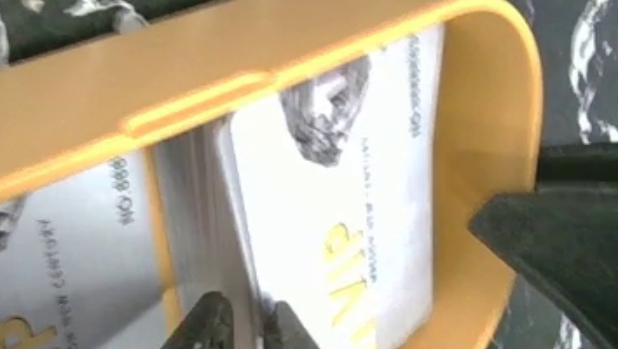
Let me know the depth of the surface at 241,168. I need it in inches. about 5.0 in
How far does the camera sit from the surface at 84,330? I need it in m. about 0.143 m
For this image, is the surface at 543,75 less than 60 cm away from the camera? yes
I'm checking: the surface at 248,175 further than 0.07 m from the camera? yes
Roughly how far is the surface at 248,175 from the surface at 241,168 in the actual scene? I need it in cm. about 0.2 cm
